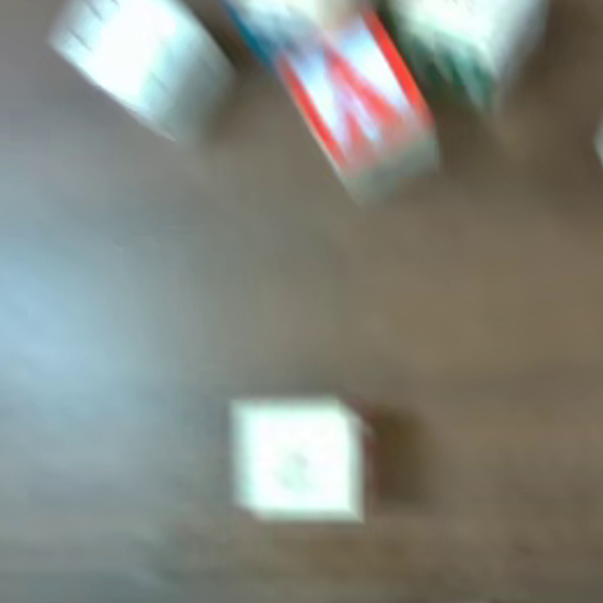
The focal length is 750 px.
If you sort the bird cube @ (130,35) and the aeroplane cube @ (347,75) by x ascending, which is at index 0, the bird cube @ (130,35) or the aeroplane cube @ (347,75)? The bird cube.
If you subtract the horizontal image position of the bird cube @ (130,35) from that of the aeroplane cube @ (347,75), measured from the left edge, is the result positive? Yes.
